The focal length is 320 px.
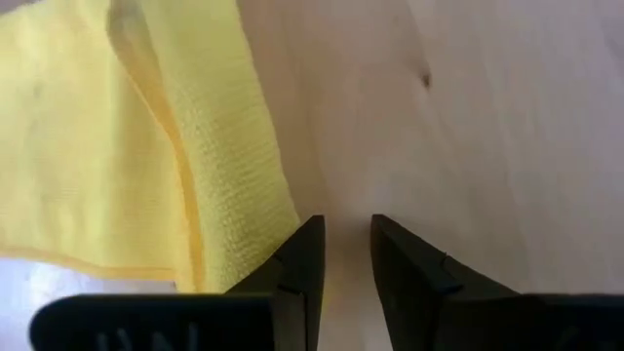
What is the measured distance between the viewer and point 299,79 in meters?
0.125

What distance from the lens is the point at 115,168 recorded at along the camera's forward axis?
5.52 inches

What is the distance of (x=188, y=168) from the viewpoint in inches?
5.00

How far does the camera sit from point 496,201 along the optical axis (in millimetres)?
98

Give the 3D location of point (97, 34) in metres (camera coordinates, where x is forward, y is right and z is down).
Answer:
(0.142, -0.099, -0.066)

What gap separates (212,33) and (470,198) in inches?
4.47

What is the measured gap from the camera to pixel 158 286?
0.137m

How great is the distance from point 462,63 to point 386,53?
26 mm

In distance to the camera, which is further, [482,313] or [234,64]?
[234,64]

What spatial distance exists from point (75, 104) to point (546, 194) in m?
0.195

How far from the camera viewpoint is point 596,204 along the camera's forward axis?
8.9cm

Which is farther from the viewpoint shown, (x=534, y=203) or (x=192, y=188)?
(x=192, y=188)

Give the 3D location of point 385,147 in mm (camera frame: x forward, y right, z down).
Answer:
(111, 25, -11)

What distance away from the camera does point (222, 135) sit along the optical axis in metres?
0.119

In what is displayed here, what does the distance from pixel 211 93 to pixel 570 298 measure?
12.0cm

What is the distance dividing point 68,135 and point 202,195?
0.086 metres

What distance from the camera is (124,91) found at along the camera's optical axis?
0.140m

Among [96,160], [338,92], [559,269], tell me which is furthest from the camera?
[96,160]

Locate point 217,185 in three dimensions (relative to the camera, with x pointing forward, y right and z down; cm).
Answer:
(11.6, -3.6, 0.3)

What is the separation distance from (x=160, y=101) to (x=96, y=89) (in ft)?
0.127

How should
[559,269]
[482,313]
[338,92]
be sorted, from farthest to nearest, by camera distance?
[338,92] > [559,269] > [482,313]

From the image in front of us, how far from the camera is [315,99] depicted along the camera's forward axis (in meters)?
0.122

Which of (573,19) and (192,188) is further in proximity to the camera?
(192,188)
